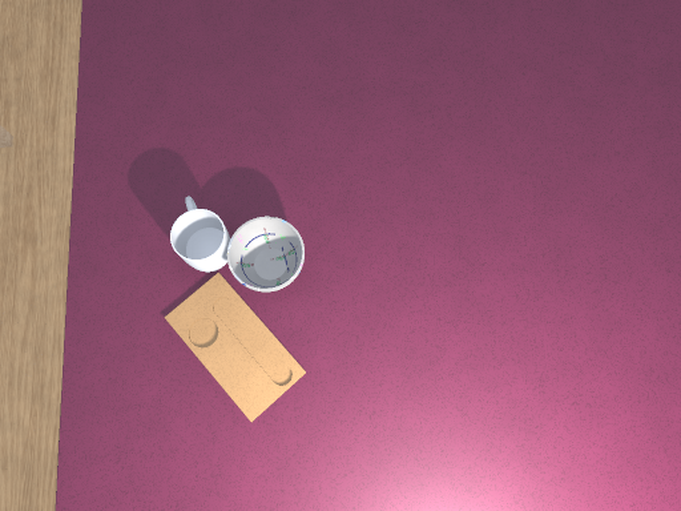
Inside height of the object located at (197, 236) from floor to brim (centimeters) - 7cm
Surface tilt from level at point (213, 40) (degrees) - 0 deg
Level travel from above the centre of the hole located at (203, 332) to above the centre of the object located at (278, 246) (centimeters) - 15cm
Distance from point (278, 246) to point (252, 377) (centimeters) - 21cm
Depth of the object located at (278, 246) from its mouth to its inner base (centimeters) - 6cm
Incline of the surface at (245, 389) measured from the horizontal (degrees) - 0 deg
